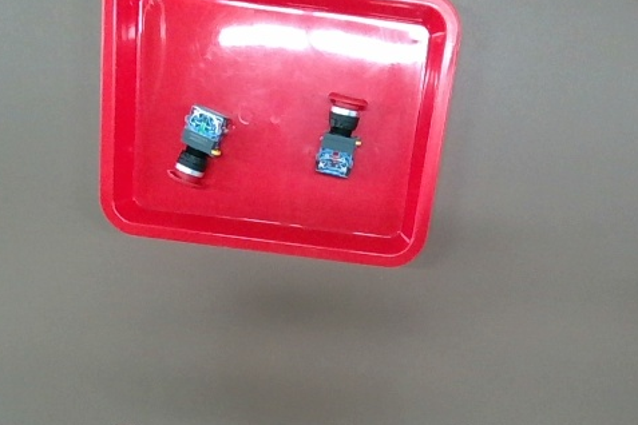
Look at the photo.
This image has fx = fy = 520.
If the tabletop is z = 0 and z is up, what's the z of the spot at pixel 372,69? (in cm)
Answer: ~0.0 cm
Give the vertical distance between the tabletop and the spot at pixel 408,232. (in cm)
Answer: ~2.0 cm
